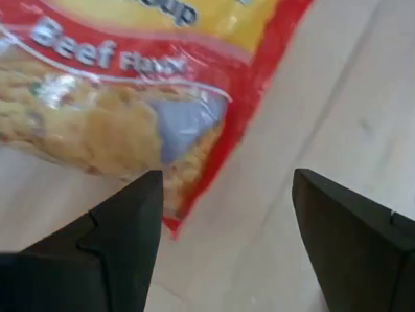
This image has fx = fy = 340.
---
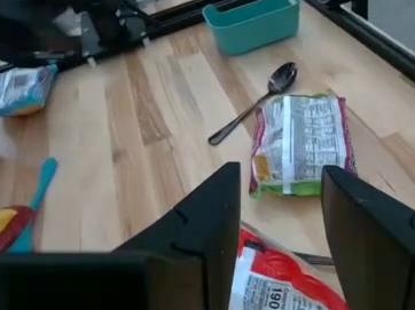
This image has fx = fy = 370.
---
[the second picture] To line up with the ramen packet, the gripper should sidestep right.
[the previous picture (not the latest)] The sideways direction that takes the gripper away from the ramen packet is right.
